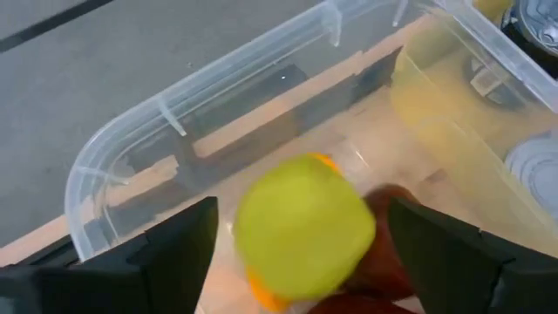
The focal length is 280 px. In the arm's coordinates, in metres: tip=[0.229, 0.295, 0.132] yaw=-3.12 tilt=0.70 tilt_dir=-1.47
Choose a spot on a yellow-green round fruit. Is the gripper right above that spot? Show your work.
Yellow-green round fruit: at (301, 228)
Going straight down, the gripper lands at: (304, 232)
Offset right in the picture ≈ -0.003 m
Offset up in the picture ≈ 0.002 m
Picture right, in the arm's axes = (cos(yaw), sin(yaw)) = (cos(-3.12), sin(-3.12)) = (-1.000, -0.022)
Picture up, in the arm's axes = (-sin(yaw), cos(yaw)) = (0.022, -1.000)
Move = offset right × picture right + offset up × picture up = -0.003 × (-1.000, -0.022) + 0.002 × (0.022, -1.000) = (0.003, -0.002) m
New position = tip + move = (0.229, 0.295) + (0.003, -0.002) = (0.232, 0.293) m
Distance to move = √(0.003² + (-0.002)²) = 0.004 m
Lined up (within 0.02 m)? 0.004 < 0.02, so yes
